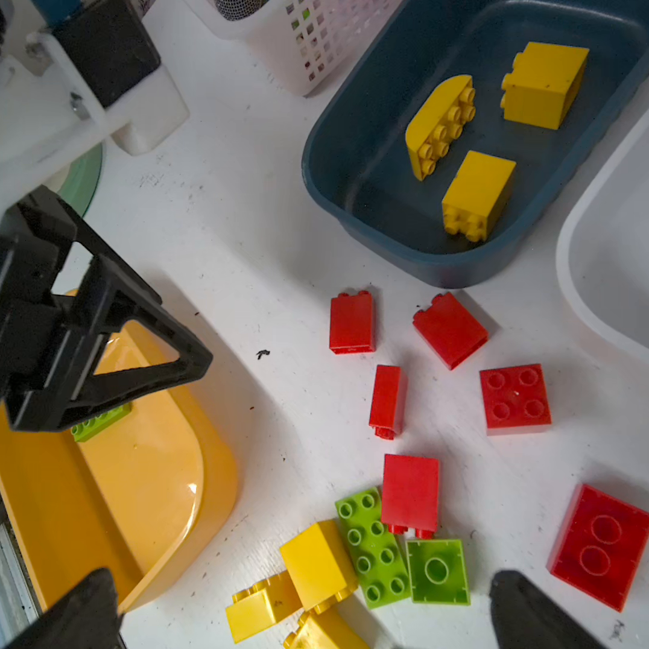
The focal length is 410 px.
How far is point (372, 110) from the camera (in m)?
0.323
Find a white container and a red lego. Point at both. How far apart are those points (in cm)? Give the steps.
White container: at (302, 36), depth ≈ 34.7 cm
Red lego: at (600, 546), depth ≈ 21.1 cm
Gap across the image ≈ 38.1 cm
Depth gap = 34.7 − 21.1 = 13.6 cm
Distance = √(gap across the image² + depth gap²) = √(38.1² + 13.6²) = 40.5 cm
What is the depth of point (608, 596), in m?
0.206
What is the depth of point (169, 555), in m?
0.255
